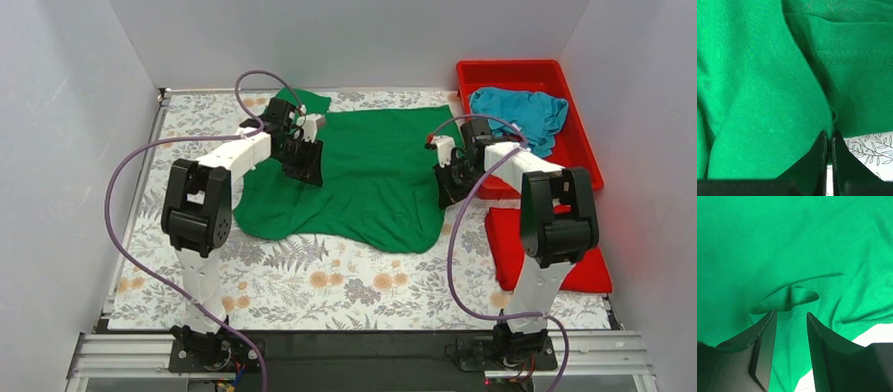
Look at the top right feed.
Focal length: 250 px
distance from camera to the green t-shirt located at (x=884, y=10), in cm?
Looking through the camera, the green t-shirt located at (x=884, y=10) is about 11.3 cm away.

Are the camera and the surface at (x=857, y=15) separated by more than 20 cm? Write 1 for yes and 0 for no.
0

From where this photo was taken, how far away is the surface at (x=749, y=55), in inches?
Relative to the camera, the surface at (x=749, y=55) sits at a depth of 5.9 in.

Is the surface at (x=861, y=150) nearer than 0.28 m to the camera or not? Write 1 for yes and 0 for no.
1

